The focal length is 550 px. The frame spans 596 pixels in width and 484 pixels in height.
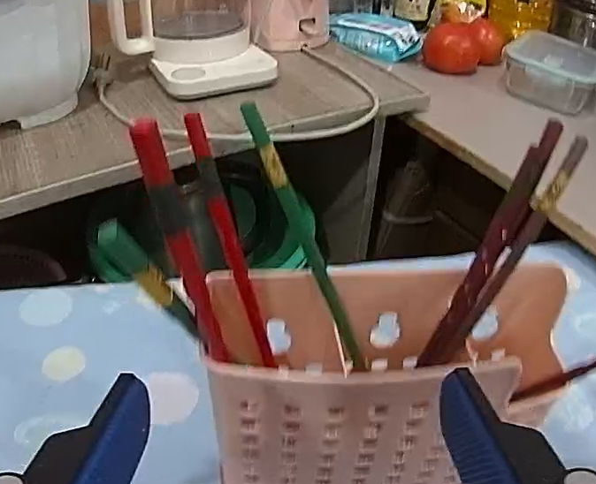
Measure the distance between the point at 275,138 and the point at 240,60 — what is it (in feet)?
0.498

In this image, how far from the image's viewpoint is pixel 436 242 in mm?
885

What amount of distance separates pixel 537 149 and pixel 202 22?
486 millimetres

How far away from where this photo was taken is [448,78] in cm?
76.2

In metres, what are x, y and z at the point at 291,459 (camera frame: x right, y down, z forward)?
(-0.003, 0.108, 0.255)

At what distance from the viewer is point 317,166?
0.811 m

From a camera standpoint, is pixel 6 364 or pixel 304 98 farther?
pixel 304 98

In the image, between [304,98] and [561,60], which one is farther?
[561,60]

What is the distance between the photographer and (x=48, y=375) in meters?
0.367

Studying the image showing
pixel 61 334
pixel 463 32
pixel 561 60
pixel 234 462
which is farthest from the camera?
pixel 463 32

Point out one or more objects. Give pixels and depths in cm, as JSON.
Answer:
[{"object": "pink perforated utensil basket", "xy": [344, 448], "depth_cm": 24.7}]

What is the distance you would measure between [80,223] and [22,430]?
0.451 meters

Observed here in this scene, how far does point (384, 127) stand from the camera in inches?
27.95

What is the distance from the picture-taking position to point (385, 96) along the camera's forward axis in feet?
2.067

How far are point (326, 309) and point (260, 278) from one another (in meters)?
0.037

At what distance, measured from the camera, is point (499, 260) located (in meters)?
0.253

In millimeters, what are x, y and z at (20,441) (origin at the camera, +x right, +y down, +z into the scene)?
(-188, 136, 319)

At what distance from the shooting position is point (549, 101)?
27.22 inches
